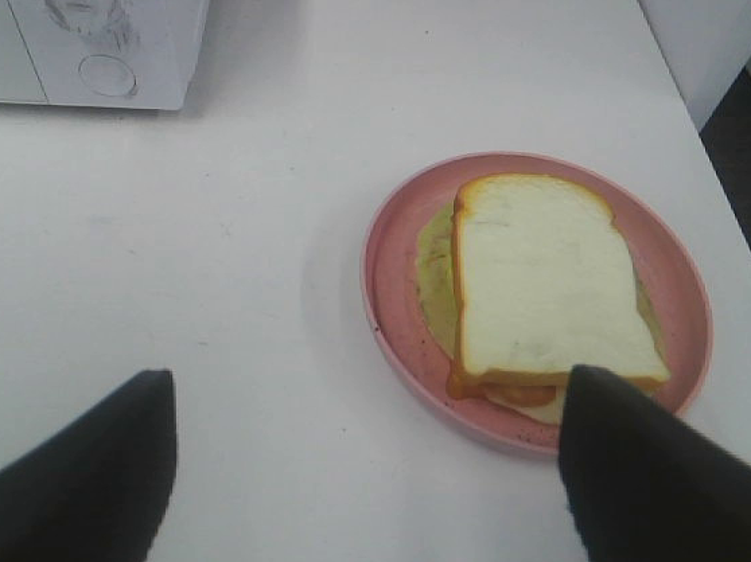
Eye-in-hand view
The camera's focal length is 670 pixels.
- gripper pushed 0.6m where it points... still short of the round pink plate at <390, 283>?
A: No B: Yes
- A
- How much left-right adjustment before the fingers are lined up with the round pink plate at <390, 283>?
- right: 0.019m
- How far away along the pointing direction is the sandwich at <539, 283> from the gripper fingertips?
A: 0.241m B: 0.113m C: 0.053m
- A
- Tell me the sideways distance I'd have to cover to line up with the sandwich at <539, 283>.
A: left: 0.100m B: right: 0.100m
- B
